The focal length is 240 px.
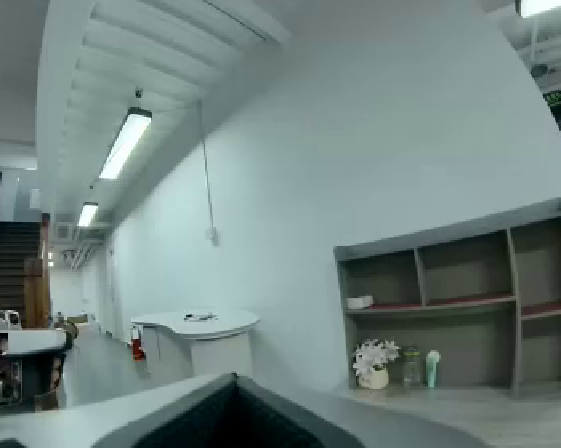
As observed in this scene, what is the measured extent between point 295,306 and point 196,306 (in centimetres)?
102.6

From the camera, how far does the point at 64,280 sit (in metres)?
4.658

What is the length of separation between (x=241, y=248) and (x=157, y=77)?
1523mm

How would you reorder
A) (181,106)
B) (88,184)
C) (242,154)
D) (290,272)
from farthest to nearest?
1. (88,184)
2. (181,106)
3. (242,154)
4. (290,272)

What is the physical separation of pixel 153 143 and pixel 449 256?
2.833 meters

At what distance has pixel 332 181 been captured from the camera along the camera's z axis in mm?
1171

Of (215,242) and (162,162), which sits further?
(162,162)

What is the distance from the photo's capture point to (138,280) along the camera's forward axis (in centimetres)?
285.7

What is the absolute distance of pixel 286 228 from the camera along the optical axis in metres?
1.332

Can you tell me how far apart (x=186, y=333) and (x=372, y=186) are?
3.294 ft

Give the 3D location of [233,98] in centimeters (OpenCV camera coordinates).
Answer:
(-33.4, -96.1, 171.2)

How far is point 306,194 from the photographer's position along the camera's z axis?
126.2 centimetres

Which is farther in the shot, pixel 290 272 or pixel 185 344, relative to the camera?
pixel 290 272

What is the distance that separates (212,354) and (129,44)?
78.34 inches

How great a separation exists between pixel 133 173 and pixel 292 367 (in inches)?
125.00

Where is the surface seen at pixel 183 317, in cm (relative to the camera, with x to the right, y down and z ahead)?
(-57.1, 56.4, 130.3)

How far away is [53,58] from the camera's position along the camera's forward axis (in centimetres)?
93.5

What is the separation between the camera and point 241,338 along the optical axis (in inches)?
38.97

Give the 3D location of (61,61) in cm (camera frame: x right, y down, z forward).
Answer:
(-131.5, -107.6, 99.4)

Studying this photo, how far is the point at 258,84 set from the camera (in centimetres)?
153.7

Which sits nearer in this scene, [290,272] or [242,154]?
[290,272]

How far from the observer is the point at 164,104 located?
1.944 m

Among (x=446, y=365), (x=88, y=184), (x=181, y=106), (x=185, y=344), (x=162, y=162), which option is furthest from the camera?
(x=88, y=184)
